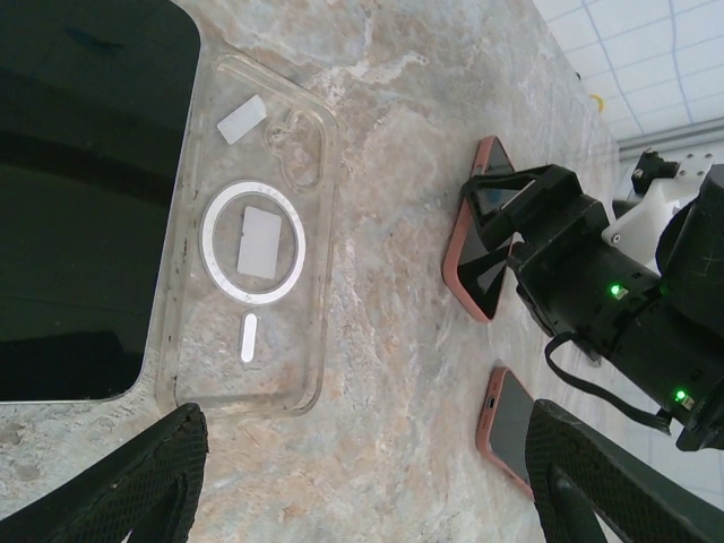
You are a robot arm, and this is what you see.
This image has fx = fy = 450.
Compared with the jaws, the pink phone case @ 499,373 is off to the right.
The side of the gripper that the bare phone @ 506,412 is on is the right.
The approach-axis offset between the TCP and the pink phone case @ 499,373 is 22 centimetres.
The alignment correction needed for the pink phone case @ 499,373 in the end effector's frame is 11 centimetres to the right and 17 centimetres down.
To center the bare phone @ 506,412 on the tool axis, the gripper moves 12 centimetres to the right and 19 centimetres down.
